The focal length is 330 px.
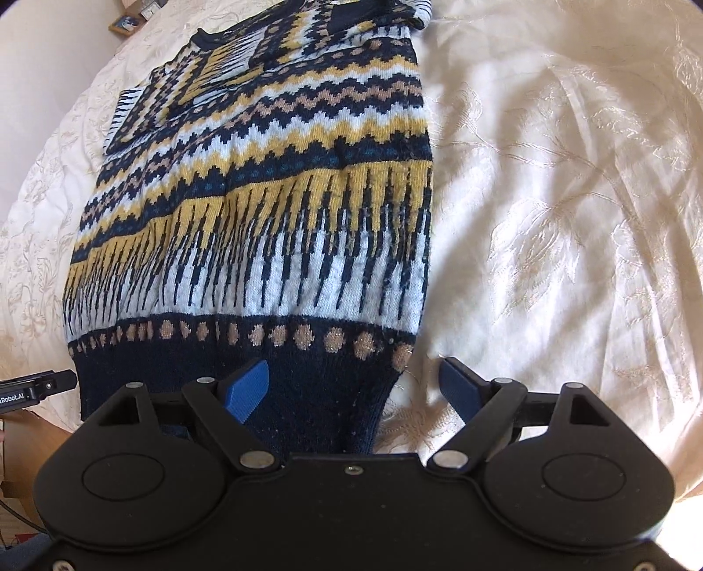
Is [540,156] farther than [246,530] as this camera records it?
Yes

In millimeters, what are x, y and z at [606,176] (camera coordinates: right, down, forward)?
(137, -61, 132)

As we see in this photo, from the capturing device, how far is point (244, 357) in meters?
0.173

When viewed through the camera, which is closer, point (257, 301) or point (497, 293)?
point (497, 293)

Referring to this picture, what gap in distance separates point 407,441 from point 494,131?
183 millimetres

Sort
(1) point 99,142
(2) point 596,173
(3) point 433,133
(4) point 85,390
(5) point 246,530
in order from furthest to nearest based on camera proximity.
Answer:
(1) point 99,142, (4) point 85,390, (3) point 433,133, (2) point 596,173, (5) point 246,530

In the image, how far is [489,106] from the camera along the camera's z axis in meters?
0.177

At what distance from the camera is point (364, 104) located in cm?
19.2

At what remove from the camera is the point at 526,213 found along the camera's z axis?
15.3 cm

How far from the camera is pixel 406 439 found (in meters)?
0.144

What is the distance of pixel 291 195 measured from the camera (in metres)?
0.184

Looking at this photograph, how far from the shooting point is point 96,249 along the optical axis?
0.250 m

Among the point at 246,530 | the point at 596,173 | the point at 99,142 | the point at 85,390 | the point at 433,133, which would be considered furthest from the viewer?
the point at 99,142

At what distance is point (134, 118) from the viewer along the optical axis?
332mm

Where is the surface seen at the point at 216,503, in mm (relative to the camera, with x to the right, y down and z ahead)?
(-23, 36, 43)

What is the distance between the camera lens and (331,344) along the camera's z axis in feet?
0.537

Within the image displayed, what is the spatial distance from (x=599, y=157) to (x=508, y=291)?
99 mm

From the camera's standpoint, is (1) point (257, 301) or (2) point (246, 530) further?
(1) point (257, 301)

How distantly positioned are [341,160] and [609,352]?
0.181 m

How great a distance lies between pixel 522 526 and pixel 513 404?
45 mm

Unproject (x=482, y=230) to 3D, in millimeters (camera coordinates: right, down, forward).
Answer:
(65, -30, 158)

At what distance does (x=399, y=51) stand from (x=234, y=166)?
155mm

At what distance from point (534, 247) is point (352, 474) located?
141mm
